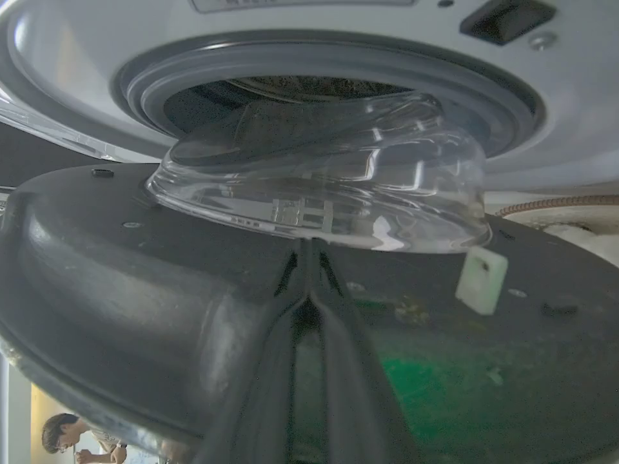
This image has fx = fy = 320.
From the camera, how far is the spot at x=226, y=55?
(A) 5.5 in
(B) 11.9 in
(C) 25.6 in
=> (A) 5.5 in
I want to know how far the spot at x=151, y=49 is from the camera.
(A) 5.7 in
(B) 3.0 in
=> (A) 5.7 in
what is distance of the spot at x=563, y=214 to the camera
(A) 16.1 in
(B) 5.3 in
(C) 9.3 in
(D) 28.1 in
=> (A) 16.1 in
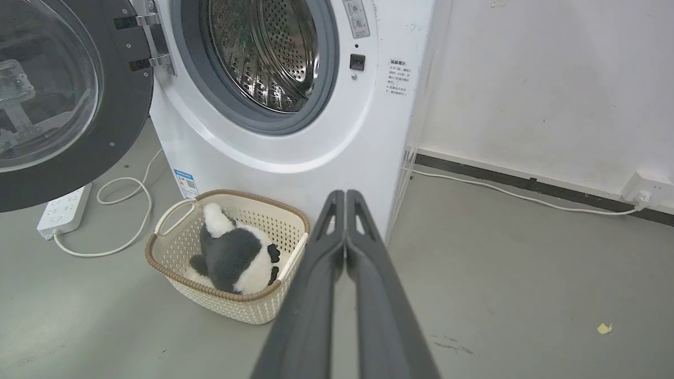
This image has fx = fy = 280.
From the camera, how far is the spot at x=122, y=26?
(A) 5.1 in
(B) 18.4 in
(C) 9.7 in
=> (B) 18.4 in
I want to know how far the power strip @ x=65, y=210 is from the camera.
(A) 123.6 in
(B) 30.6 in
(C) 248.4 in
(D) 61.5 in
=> (B) 30.6 in
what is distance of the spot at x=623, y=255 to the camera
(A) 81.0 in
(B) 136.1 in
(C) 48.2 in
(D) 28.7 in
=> (D) 28.7 in
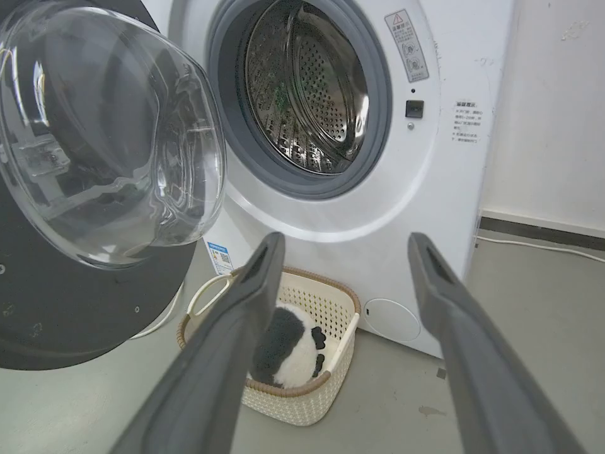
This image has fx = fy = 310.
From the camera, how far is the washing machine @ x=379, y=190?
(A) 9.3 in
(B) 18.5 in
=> (B) 18.5 in
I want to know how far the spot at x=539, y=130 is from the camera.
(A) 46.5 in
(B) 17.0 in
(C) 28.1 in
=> (C) 28.1 in
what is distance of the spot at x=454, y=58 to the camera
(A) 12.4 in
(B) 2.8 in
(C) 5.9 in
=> (A) 12.4 in
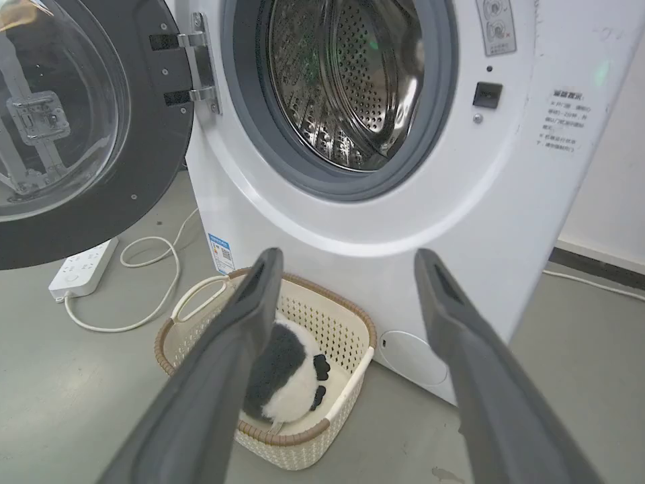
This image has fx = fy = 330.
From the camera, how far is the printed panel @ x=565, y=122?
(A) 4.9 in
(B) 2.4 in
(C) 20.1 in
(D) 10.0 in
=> (D) 10.0 in
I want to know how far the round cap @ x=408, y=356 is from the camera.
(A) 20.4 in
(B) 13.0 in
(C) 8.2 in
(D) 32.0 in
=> (A) 20.4 in
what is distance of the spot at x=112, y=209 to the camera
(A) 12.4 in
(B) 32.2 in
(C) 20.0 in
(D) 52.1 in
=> (C) 20.0 in
